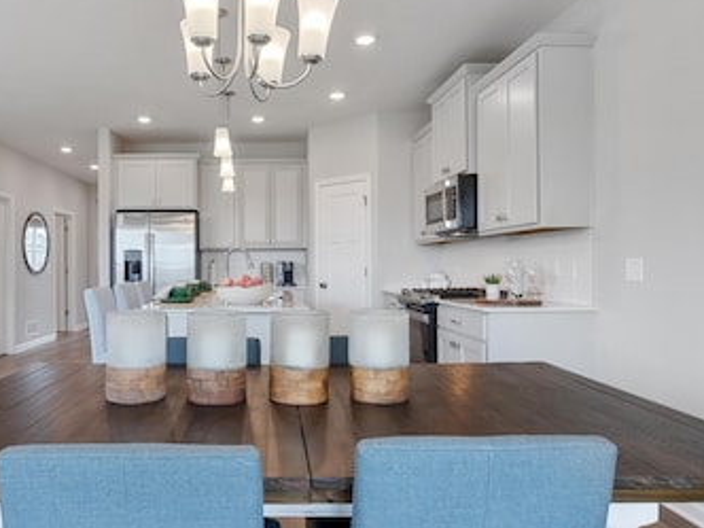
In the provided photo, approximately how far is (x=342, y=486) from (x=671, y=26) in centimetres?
289

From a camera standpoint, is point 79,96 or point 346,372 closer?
point 346,372

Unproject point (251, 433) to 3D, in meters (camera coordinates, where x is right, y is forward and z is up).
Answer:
(-0.22, 1.16, -0.36)

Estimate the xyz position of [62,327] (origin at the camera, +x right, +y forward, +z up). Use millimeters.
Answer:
(-4825, 8664, -1057)

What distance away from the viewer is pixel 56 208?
322 inches

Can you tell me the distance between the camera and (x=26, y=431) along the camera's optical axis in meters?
1.10

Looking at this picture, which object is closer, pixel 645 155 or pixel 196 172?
pixel 645 155

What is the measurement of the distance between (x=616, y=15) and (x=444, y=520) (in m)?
3.17

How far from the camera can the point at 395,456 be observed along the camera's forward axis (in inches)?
35.9

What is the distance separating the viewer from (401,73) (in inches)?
187

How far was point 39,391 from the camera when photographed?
145 centimetres

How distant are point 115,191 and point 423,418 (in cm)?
591

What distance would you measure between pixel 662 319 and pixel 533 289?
113 cm

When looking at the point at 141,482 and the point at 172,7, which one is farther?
the point at 172,7

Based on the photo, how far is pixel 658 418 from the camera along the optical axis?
1.40 metres

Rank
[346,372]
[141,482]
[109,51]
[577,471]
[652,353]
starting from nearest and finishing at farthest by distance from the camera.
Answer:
[141,482] → [577,471] → [346,372] → [652,353] → [109,51]

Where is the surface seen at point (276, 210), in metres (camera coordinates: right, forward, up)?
(-0.98, 6.92, 0.65)

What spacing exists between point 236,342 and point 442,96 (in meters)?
3.90

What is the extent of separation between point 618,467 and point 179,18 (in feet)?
11.3

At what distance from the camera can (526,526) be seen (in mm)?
979

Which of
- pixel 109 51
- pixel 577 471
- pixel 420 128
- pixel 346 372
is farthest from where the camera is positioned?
pixel 420 128

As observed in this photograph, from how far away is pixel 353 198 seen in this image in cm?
605

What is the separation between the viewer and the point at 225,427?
46.8 inches
